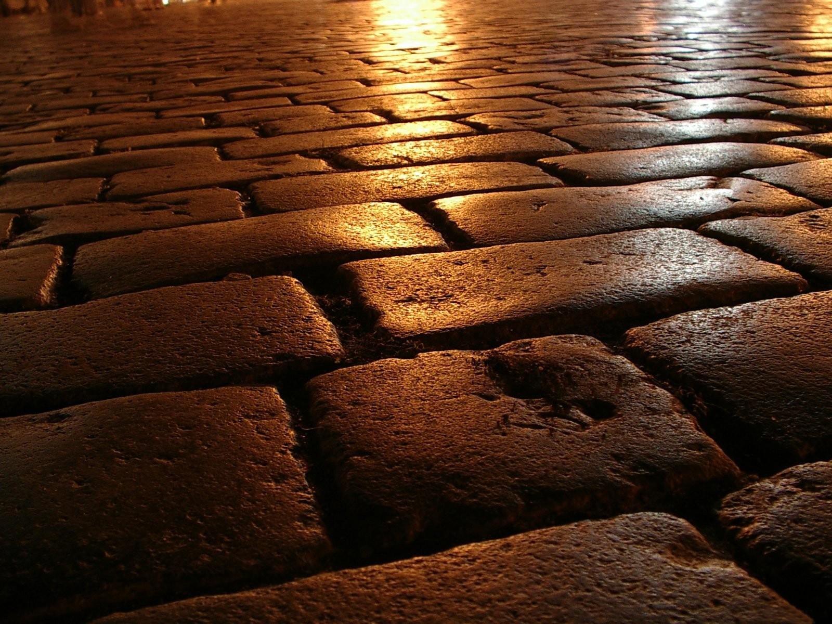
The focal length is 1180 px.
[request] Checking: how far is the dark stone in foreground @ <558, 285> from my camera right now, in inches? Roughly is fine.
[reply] 23 in
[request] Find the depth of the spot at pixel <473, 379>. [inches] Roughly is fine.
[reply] 20 in
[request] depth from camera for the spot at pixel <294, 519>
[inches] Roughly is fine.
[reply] 17 in
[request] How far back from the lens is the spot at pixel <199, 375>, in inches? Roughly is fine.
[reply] 21 in
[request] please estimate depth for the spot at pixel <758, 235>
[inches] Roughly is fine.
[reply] 25 in
